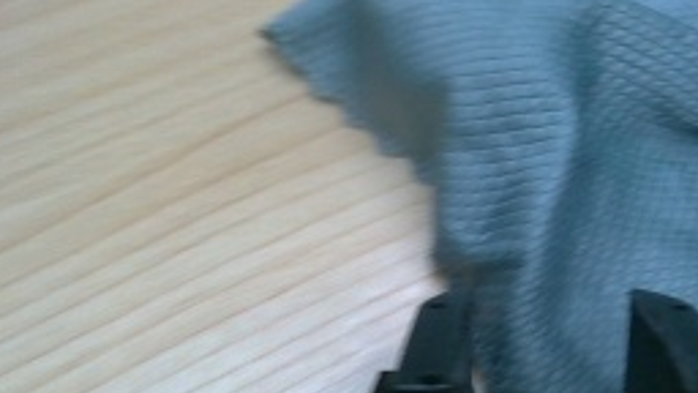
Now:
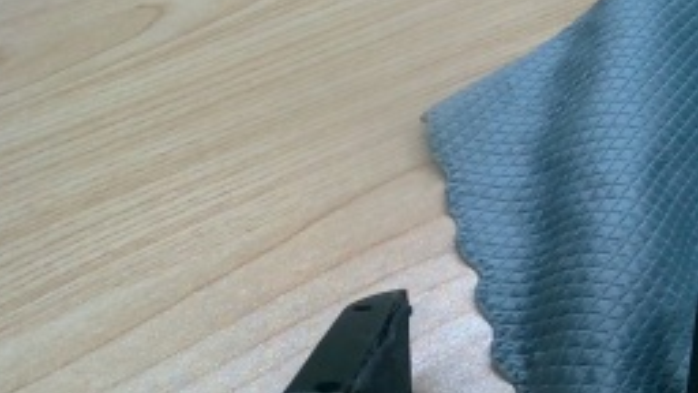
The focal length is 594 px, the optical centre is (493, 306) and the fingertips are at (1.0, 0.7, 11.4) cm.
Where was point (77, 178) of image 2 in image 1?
out of view
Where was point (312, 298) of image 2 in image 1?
[195, 208]
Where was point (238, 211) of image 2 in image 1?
[129, 138]
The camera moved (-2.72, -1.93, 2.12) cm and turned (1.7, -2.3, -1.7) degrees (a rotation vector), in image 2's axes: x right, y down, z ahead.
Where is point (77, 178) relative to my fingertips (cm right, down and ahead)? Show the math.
Same point in image 1: out of view, so can't triangulate
Depth ≈ 13.6 cm
Right of the camera = (x − centre x) × depth ÷ focal length = (77 − 493) × 13.6 ÷ 594 = -9.5 cm
Down from the camera = (y − centre y) × depth ÷ focal length = (178 − 306) × 13.6 ÷ 594 = -2.9 cm
Offset = (right, down, depth) − fingertips = (-9.5, -2.9, 13.6) − (1.0, 0.7, 11.4) = (-10.5, -3.6, 2.2) cm
Would the fingertips close on that exact spot? no
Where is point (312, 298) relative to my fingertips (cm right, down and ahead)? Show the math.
Same point in image 1: (195, 208)
Lens distortion: small
With the camera's turn undone = (195, 208) rotated by (-1.7, 2.3, 1.7) degrees = (228, 219)
Disparity in x = 228 − 312 = -84 px
Pixels from centre = 228 − 493 = -265 px
Depth = (focal length × move right − pixels from centre × move ahead) ÷ disparity = (594 × (-2.72) − (-265) × 2.12) ÷ (-84) = (-1615.68 − (-561.8)) ÷ (-84) = -1053.88 ÷ (-84) = 12.5 cm
Right of the camera = (x − centre x) × depth ÷ focal length = (312 − 493) × 12.5 ÷ 594 = -3.8 cm
Down from the camera = (y − centre y) × depth ÷ focal length = (298 − 306) × 12.5 ÷ 594 = -0.2 cm
Offset = (right, down, depth) − fingertips = (-3.8, -0.2, 12.5) − (1.0, 0.7, 11.4) = (-4.8, -0.9, 1.1) cm
Would the fingertips close on that exact spot? maybe
